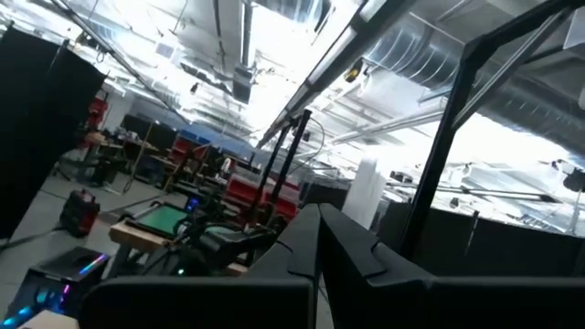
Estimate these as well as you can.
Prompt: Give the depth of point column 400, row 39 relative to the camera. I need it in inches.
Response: I'd say 91.3 in.

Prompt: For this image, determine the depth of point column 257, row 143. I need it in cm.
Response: 544.8 cm or so.

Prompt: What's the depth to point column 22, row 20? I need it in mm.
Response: Point column 22, row 20 sits about 4389 mm away.

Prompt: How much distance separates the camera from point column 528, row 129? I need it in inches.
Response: Roughly 104.2 in from the viewpoint.

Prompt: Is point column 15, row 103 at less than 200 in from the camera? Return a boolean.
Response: True

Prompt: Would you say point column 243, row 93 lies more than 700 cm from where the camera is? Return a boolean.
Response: False

